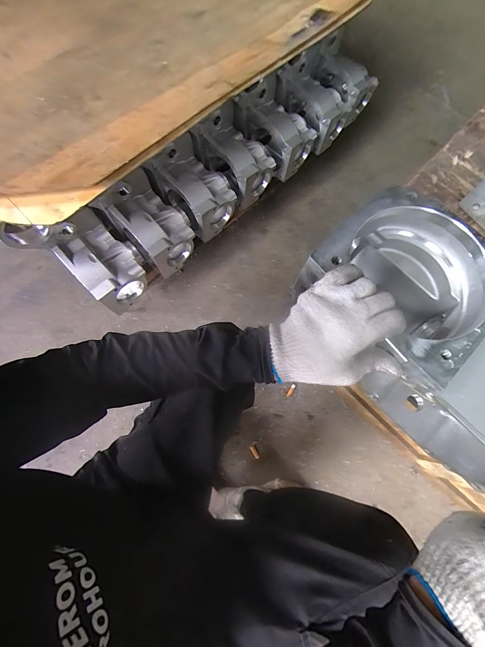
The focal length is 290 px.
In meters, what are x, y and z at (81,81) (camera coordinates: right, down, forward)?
(-0.338, -0.507, 0.617)

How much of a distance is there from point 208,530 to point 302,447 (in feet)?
1.568

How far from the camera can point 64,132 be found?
55.7 cm

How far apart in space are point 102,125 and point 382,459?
1.100m

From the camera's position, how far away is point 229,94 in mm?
585

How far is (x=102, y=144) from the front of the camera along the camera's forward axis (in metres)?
0.550

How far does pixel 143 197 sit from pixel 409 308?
2.233 ft

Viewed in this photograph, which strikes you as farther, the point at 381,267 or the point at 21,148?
the point at 21,148

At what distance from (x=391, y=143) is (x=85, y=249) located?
1188 mm

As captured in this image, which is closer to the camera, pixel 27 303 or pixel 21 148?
pixel 21 148

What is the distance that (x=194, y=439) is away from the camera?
49.7 cm

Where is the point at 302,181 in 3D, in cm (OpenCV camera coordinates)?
(22.6, -53.8, 111.3)

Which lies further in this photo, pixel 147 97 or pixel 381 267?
pixel 147 97

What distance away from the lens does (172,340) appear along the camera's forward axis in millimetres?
330

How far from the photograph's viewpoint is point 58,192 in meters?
0.541

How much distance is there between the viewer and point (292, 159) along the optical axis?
83.5 centimetres

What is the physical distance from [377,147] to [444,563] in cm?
132.6

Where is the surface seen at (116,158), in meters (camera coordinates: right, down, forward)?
(-0.229, -0.299, 0.534)

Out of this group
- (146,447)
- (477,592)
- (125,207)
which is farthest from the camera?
(125,207)

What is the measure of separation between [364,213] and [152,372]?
300mm

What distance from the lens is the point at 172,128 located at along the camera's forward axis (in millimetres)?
565

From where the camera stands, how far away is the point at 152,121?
576 millimetres

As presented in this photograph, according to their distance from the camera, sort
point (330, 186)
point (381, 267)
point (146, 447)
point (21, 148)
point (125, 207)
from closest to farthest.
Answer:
point (381, 267)
point (146, 447)
point (21, 148)
point (125, 207)
point (330, 186)
